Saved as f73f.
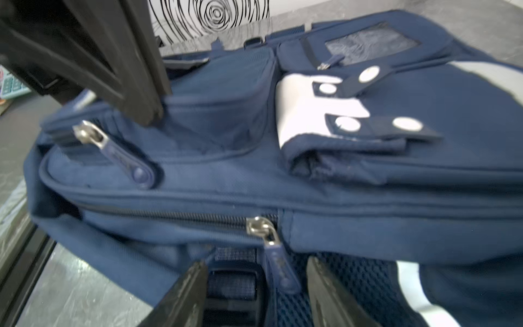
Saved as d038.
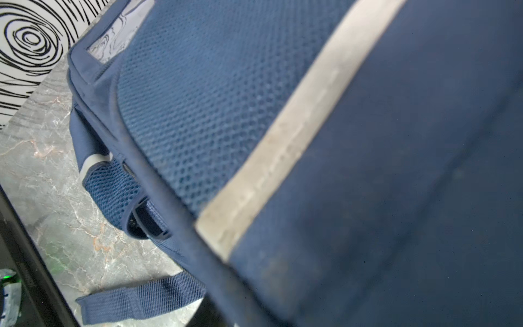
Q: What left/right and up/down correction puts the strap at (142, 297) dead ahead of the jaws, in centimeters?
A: Left 9.5 cm, then down 7.8 cm
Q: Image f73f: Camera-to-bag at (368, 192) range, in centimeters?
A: 9.1 cm
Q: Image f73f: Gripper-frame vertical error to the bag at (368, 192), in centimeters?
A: Up 3.4 cm
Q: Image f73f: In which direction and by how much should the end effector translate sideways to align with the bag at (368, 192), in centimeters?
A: Right 5.7 cm
